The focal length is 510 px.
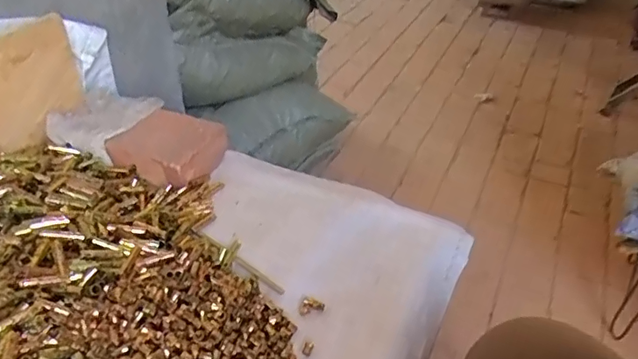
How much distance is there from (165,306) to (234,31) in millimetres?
672

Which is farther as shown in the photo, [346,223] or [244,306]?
[346,223]

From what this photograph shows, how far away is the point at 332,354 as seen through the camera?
1.593 ft

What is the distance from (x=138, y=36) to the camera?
82.2cm

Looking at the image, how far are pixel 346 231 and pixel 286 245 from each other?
0.237 feet

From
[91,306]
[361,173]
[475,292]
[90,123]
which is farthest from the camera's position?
[361,173]

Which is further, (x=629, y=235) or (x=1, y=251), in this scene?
(x=629, y=235)

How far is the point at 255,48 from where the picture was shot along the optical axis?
3.472ft

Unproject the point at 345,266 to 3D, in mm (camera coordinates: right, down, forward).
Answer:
(29, 96, 559)

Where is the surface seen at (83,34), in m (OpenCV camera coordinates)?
(-0.324, -0.200, 0.701)

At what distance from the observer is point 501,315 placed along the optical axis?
3.829ft

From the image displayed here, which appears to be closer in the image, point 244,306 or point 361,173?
point 244,306

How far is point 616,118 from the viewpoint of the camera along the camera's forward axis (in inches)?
70.11

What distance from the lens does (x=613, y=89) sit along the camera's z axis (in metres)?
1.814

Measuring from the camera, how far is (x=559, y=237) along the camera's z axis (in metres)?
1.399

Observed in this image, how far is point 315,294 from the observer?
20.98 inches

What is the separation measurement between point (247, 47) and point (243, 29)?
0.047m

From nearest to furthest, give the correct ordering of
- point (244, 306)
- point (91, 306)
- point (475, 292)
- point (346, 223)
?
point (91, 306), point (244, 306), point (346, 223), point (475, 292)

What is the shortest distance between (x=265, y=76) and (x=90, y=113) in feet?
1.590

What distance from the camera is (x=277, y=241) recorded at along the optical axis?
59.9cm

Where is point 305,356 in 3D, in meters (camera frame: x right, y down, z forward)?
(-0.013, 0.167, 0.480)

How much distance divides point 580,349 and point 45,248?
0.484 metres

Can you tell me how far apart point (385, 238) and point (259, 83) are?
627 millimetres
